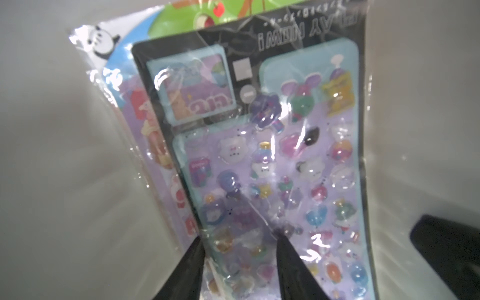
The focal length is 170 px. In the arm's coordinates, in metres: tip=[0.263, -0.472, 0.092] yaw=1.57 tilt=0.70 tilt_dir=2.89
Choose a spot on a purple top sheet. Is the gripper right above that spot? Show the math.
Purple top sheet: pixel (272, 169)
Spot straight below the gripper: (239, 245)
Offset right in the picture ≈ 0.013 m
Offset up in the picture ≈ 0.038 m
Picture right, in the arm's axes = (cos(yaw), sin(yaw)) = (cos(1.57), sin(1.57)) = (0.001, 1.000)
Picture up, in the arm's axes = (-sin(yaw), cos(yaw)) = (-1.000, 0.001)
Move = offset right × picture right + offset up × picture up = 0.013 × (0.001, 1.000) + 0.038 × (-1.000, 0.001) = (-0.038, 0.013) m
Target = tip + move = (0.263, -0.472) + (-0.038, 0.013) = (0.225, -0.459) m
Distance to move = √((-0.038)² + 0.013²) = 0.040 m
Lined up (within 0.02 m)? 0.040 ≥ 0.02, so no
